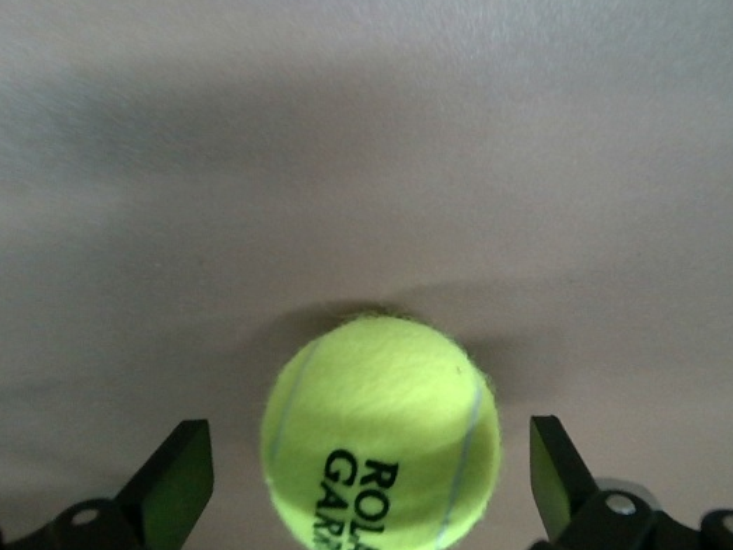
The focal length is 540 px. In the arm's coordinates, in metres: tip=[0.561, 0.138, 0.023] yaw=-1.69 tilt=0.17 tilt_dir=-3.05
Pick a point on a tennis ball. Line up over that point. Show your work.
Tennis ball: at (380, 428)
Going straight down, the gripper lands at: (371, 428)
Gap right in the image ≈ 0.003 m
Gap up in the image ≈ 0.019 m
Image right, in the arm's axes = (cos(yaw), sin(yaw)) = (cos(-1.69), sin(-1.69)) = (-0.119, -0.993)
Image up, in the arm's axes = (-sin(yaw), cos(yaw)) = (0.993, -0.119)
Move = gap right × image right + gap up × image up = 0.003 × (-0.119, -0.993) + 0.019 × (0.993, -0.119) = (0.019, -0.005) m
Goal = tip + move = (0.561, 0.138) + (0.019, -0.005) = (0.580, 0.133) m
Length of the move = √(0.019² + (-0.005)²) = 0.01965 m
Lined up already (within 0.02 m)? 0.01965 < 0.02, so yes
